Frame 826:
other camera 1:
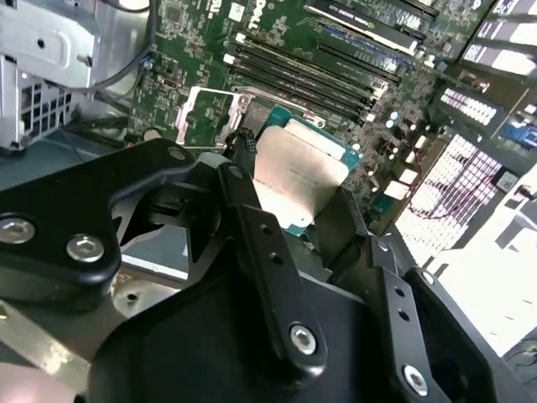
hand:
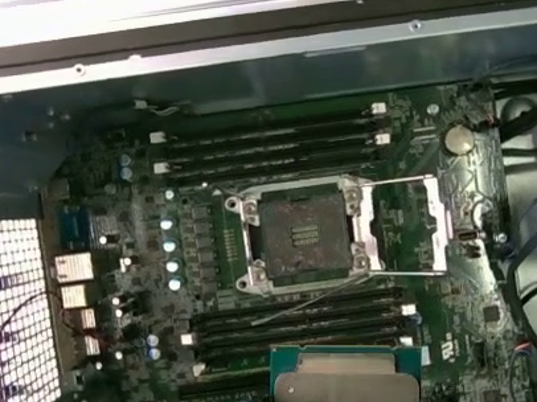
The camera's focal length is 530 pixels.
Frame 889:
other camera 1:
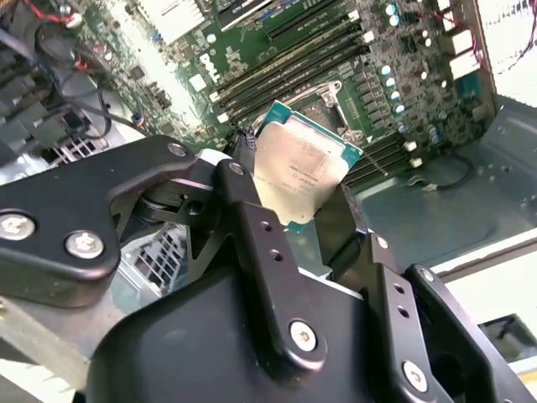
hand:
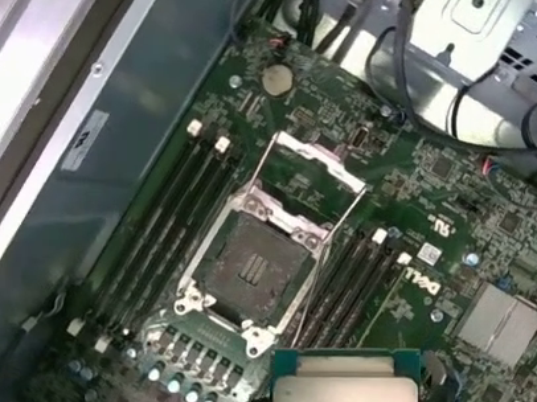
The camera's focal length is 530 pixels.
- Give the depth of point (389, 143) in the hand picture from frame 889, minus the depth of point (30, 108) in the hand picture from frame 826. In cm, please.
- 5.9 cm
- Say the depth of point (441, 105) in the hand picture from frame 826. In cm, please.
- 35.7 cm
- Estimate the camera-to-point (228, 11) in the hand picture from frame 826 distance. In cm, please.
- 38.8 cm
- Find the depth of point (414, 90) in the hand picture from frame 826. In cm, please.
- 35.8 cm
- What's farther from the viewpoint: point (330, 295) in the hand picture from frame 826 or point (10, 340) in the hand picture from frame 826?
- Point (330, 295) in the hand picture from frame 826
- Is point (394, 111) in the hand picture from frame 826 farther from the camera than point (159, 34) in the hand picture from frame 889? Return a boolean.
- True
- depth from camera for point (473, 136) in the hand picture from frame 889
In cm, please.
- 35.4 cm
